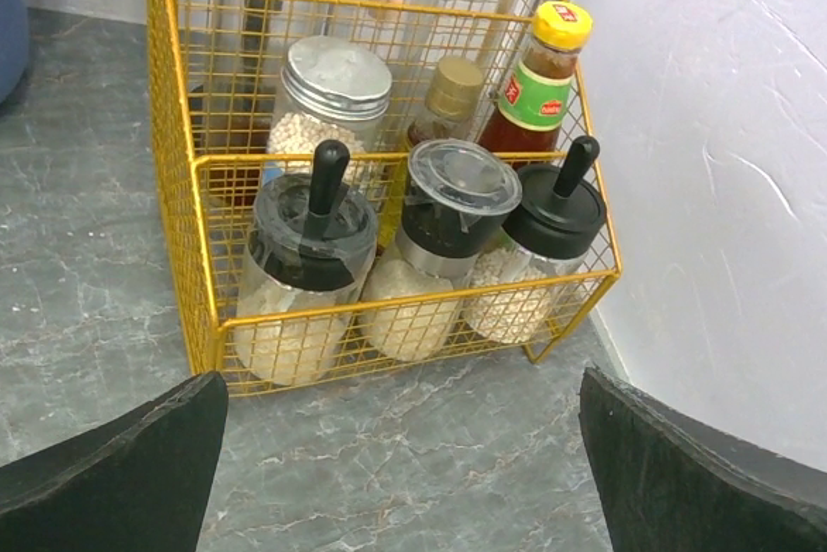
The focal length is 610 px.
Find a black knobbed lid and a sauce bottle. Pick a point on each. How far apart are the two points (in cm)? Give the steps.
Black knobbed lid: at (556, 220), depth ≈ 35.5 cm
Sauce bottle: at (531, 103), depth ≈ 37.0 cm
Gap in the image plane ≈ 7.5 cm
Depth gap = 37.0 − 35.5 = 1.5 cm
Total distance = √(gap in the image plane² + depth gap²) = √(7.5² + 1.5²) = 7.6 cm
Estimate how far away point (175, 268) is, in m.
0.40
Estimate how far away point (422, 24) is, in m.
0.36
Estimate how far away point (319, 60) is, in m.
0.32
